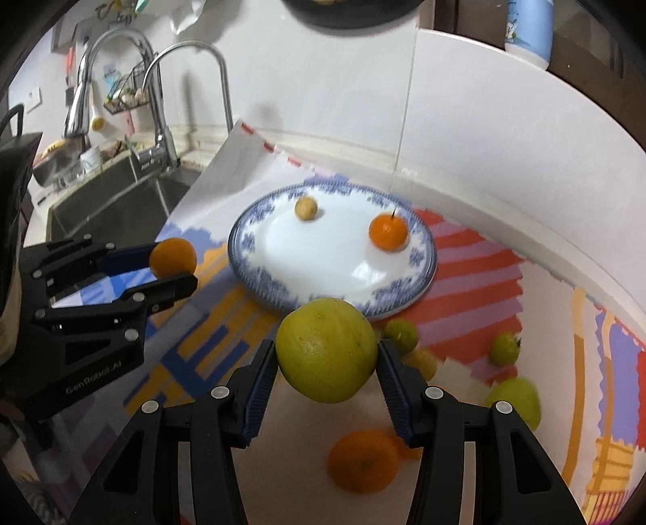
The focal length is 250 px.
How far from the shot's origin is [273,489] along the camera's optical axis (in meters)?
0.113

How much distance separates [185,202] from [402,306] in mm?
316

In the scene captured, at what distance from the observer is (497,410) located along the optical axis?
5.7cm

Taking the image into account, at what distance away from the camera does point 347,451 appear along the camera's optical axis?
111 millimetres

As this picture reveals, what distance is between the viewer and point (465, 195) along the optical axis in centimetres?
27.2

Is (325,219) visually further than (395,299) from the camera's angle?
Yes

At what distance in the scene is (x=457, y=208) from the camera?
279mm

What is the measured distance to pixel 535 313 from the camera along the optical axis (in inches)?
8.17

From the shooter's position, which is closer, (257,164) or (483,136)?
(483,136)

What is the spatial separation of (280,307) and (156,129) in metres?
0.523

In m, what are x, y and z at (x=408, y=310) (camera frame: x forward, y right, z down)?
(0.210, 0.072, 0.028)

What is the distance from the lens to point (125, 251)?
12.6 cm

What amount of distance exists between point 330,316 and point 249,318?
0.118 m

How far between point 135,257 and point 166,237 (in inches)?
7.83

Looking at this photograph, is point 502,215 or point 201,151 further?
point 201,151

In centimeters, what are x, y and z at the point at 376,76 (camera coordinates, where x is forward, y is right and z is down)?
(22.9, 6.1, -25.0)

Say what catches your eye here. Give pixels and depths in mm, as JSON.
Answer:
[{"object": "green apple", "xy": [519, 397], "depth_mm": 113}, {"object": "patterned cloth", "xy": [476, 274], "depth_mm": 242}, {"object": "plate", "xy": [250, 242], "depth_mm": 247}, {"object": "large green-yellow apple", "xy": [327, 350], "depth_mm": 95}]

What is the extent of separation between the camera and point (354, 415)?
0.151m
